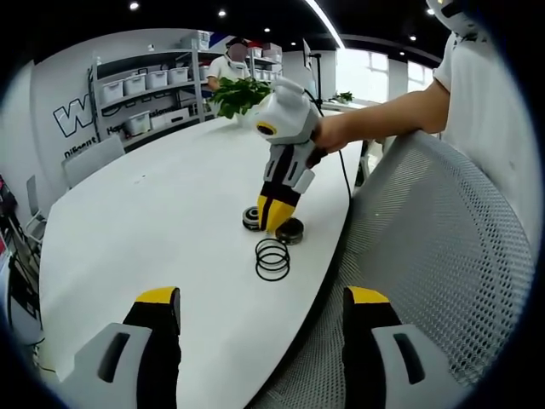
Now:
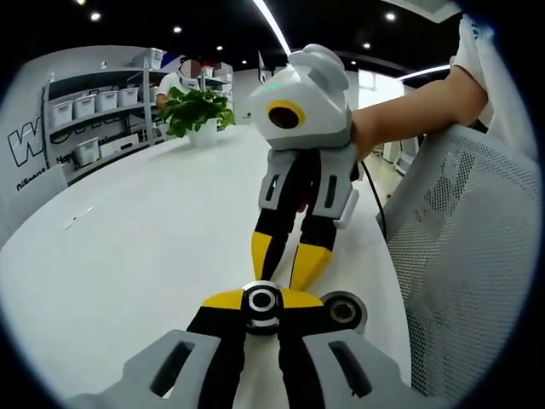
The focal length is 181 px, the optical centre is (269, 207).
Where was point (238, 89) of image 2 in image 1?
[287, 70]
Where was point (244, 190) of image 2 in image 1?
hidden
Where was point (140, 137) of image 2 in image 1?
[191, 111]
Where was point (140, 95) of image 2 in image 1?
[189, 74]
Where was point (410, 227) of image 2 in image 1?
[366, 200]
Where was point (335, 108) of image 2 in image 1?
[293, 124]
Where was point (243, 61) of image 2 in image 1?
[293, 43]
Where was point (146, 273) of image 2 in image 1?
[201, 203]
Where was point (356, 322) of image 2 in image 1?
[294, 232]
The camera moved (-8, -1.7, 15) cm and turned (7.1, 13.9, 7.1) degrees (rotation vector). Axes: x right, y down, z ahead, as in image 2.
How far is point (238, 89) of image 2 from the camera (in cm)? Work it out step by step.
In image 1: (287, 70)
Lens distortion: too large to triangulate
Estimated depth ≈ 468.8 cm
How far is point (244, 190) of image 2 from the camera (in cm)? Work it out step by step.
In image 1: hidden, so can't triangulate
Estimated depth ≈ 32.7 cm
